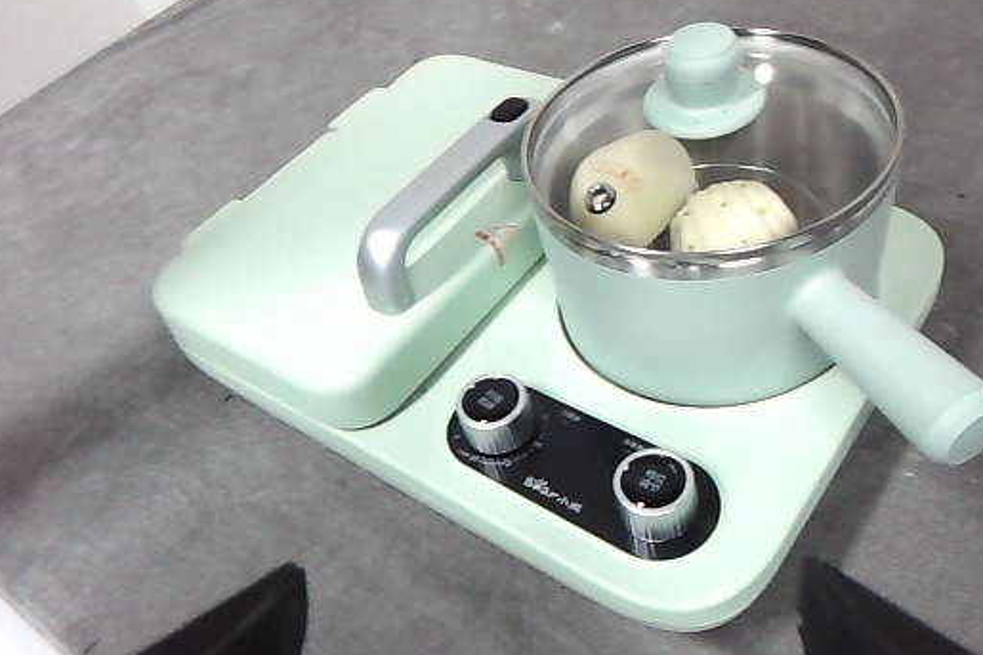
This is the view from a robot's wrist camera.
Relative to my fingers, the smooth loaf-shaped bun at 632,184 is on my right.
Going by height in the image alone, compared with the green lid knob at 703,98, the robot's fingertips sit lower.
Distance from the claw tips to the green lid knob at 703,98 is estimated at 25.9 centimeters.
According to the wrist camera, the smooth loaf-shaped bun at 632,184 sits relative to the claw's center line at 1.8 centimeters up.
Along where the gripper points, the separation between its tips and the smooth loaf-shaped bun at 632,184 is 27.4 centimeters.
